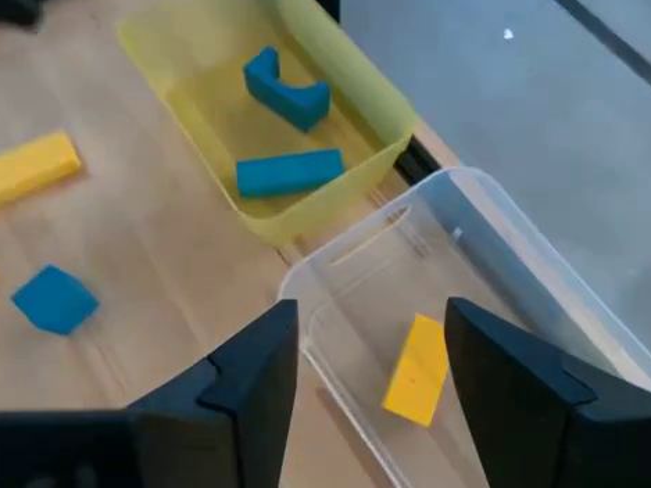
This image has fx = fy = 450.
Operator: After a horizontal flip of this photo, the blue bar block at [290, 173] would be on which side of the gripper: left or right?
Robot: Right
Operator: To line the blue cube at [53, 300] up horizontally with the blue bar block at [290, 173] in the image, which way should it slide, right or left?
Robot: Right
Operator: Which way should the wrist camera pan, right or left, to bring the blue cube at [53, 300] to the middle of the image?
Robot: Left
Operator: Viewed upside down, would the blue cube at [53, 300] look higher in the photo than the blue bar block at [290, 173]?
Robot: Yes
